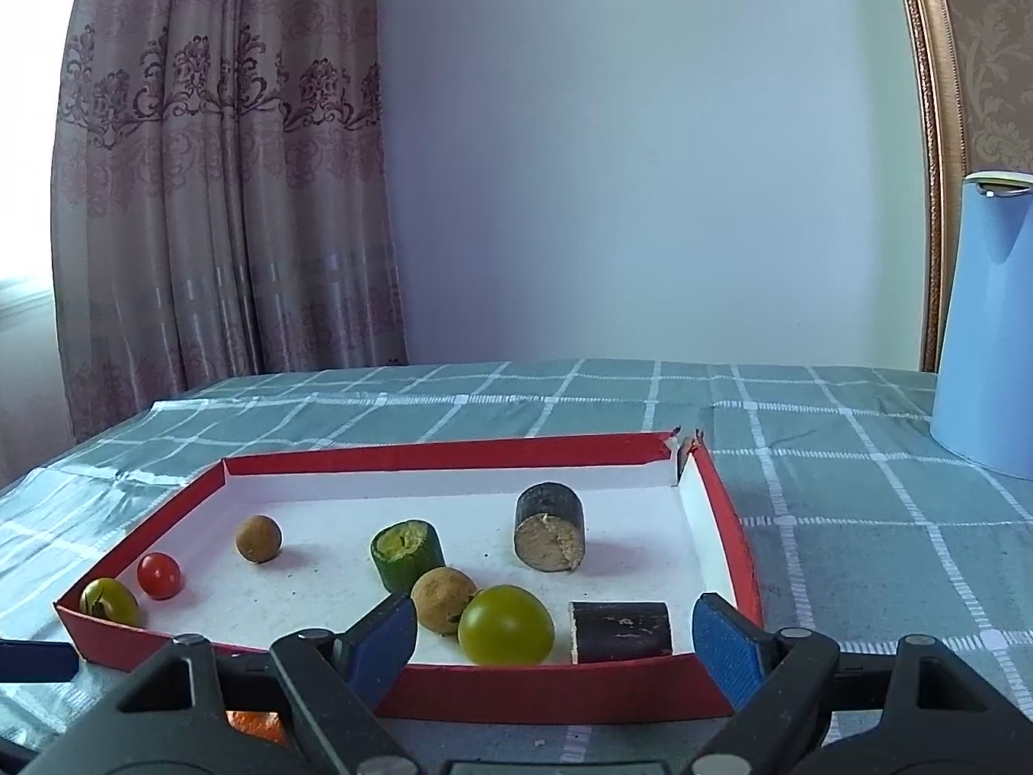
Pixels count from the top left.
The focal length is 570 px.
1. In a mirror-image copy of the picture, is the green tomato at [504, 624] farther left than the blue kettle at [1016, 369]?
no
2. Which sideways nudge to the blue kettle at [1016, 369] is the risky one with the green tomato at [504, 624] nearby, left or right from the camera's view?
left
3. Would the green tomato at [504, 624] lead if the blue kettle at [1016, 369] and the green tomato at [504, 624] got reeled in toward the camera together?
yes
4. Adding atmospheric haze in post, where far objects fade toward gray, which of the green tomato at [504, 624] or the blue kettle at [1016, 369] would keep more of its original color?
the green tomato
